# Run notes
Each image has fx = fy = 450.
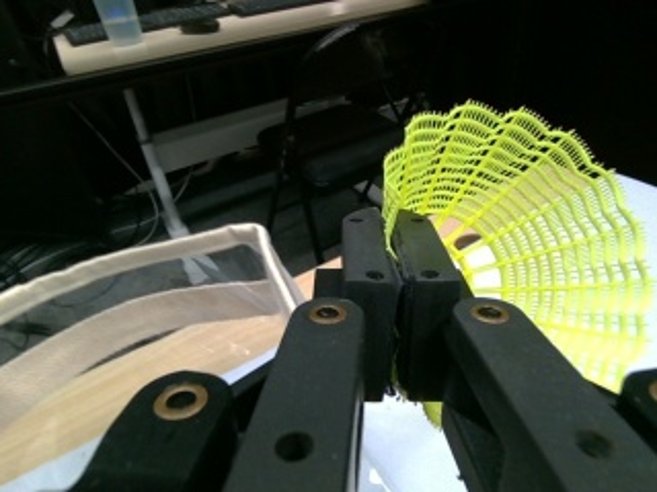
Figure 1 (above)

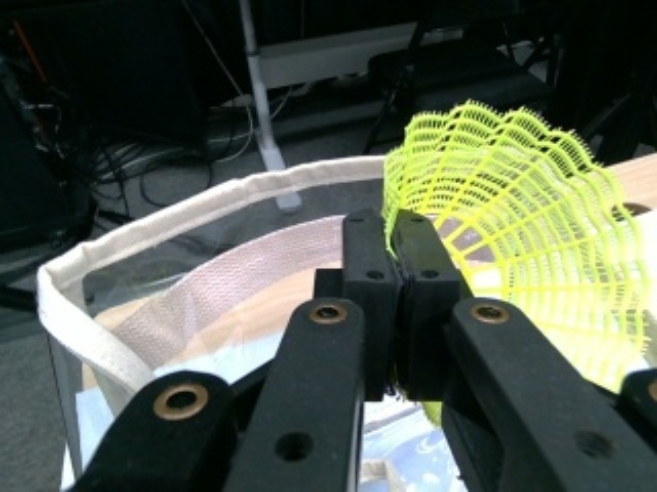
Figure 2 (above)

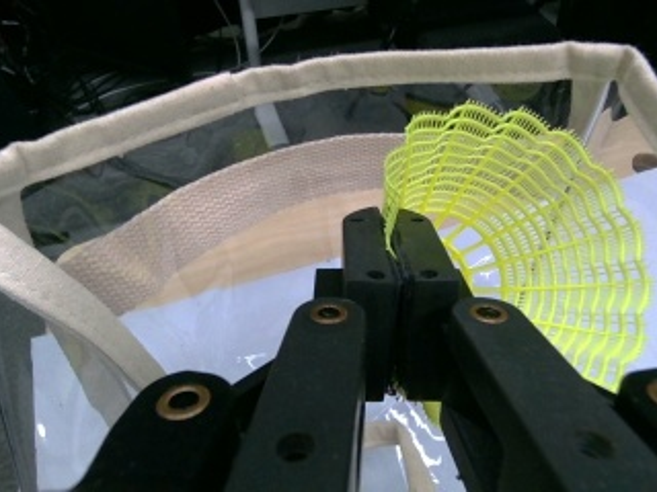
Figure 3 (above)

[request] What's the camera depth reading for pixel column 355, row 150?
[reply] about 0.17 meters
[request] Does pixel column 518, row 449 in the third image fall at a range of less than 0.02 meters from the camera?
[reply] nope
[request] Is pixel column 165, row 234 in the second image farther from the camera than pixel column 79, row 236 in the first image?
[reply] nope
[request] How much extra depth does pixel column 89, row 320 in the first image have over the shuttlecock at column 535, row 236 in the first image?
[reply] about 0.08 meters
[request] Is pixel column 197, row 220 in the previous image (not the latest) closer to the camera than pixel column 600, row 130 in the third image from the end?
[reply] yep
